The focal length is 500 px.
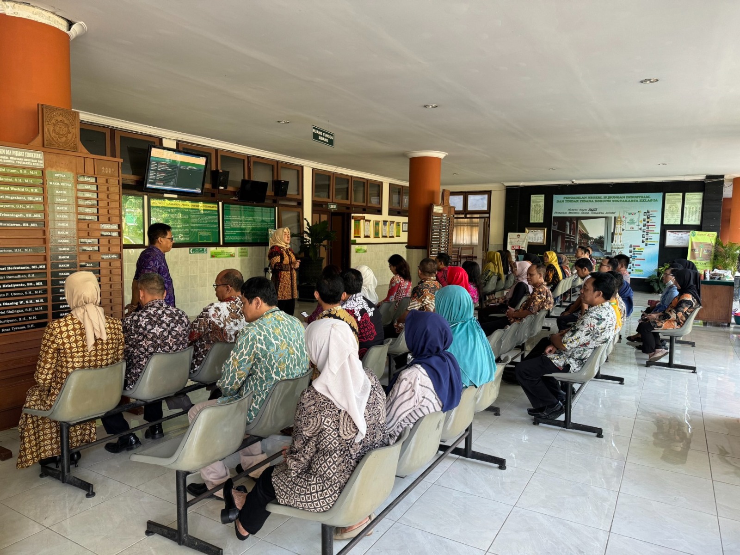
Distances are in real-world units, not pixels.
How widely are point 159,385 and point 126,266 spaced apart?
177 inches

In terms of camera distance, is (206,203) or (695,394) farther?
(206,203)

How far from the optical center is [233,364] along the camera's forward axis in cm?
250

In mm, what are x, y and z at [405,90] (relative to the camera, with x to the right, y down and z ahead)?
(359, -1870, 4984)

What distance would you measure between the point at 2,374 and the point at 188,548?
1.97 meters

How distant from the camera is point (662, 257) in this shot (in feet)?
42.0

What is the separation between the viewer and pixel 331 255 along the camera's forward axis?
11500mm

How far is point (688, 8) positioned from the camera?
3072mm

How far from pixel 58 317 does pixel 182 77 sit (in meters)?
2.48

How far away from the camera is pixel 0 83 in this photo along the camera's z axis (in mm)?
3230

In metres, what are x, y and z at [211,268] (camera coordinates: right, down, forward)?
(-2.60, -0.15, 8.14)

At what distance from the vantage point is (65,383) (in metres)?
2.52

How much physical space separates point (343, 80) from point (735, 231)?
37.9ft

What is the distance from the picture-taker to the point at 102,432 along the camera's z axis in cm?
344

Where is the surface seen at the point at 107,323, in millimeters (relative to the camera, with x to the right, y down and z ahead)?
(-1552, 275, 2941)

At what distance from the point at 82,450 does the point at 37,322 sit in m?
0.94

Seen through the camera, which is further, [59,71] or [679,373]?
[679,373]

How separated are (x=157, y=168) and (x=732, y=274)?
9.33 m

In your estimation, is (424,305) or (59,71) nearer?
(59,71)

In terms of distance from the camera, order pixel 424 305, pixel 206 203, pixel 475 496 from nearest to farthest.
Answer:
pixel 475 496 < pixel 424 305 < pixel 206 203

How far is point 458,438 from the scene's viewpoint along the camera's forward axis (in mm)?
3033

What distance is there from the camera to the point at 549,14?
3.17 meters

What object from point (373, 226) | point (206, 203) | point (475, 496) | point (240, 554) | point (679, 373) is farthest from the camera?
point (373, 226)
